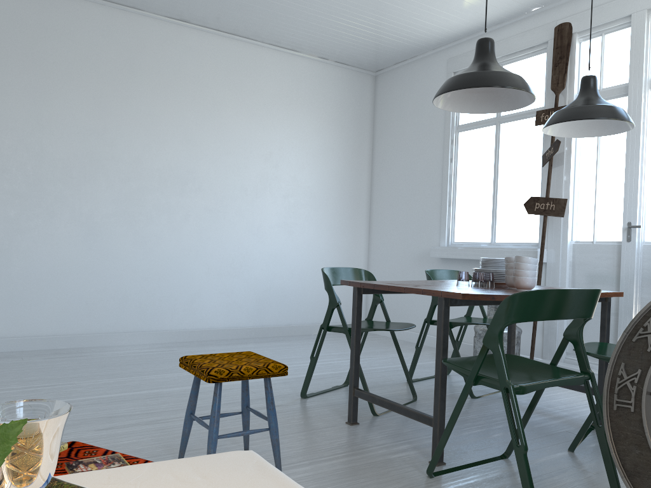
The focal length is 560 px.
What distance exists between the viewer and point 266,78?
7.05 meters

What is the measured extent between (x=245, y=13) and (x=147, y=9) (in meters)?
1.07

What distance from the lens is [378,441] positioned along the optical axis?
333cm

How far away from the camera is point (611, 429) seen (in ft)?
8.04

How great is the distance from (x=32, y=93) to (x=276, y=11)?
2641 mm

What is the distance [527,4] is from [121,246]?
4.91 meters

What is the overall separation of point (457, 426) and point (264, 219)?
4080 mm

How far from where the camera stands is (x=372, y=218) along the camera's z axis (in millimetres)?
7957

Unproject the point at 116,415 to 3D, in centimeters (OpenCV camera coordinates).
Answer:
(-135, 104, 364)

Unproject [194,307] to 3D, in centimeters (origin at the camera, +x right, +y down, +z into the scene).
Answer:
(-154, 62, 662)

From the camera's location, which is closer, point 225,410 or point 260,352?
point 225,410

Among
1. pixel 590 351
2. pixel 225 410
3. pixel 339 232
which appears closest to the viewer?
pixel 590 351

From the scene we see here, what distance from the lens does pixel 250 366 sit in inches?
105

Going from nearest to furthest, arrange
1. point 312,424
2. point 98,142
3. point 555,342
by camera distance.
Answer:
1. point 312,424
2. point 555,342
3. point 98,142

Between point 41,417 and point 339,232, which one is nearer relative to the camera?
point 41,417

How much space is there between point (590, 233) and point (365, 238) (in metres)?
3.30

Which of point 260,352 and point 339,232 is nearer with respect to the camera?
point 260,352

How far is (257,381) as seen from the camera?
15.5 feet

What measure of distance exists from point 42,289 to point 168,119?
2.28 m

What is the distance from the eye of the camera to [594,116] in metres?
4.04

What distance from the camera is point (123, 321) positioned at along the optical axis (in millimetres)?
6175

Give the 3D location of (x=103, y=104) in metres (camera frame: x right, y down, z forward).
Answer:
(-2.36, -1.60, 6.01)

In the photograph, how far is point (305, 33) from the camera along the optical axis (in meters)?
6.66
